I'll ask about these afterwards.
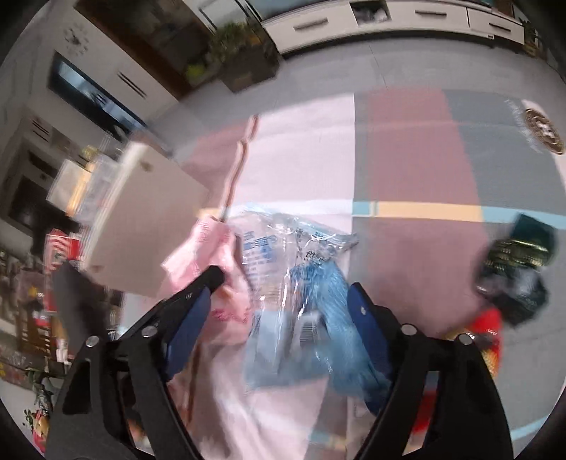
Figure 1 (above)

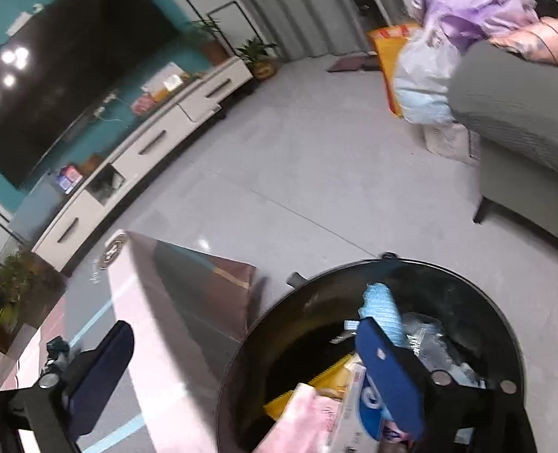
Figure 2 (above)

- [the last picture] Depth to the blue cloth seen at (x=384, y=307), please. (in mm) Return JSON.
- {"result_mm": 208}
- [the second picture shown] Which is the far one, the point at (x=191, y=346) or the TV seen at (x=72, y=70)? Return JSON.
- {"result": "TV seen at (x=72, y=70)"}
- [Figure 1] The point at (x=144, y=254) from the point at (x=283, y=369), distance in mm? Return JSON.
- {"result_mm": 213}
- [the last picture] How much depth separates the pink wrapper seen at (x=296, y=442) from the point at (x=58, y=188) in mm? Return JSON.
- {"result_mm": 1233}
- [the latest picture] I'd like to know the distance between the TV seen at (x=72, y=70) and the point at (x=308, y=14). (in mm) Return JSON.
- {"result_mm": 1776}
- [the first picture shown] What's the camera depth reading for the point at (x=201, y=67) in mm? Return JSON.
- {"result_mm": 2163}
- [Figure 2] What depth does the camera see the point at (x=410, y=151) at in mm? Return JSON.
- {"result_mm": 862}
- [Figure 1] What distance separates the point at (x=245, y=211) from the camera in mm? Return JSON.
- {"result_mm": 242}
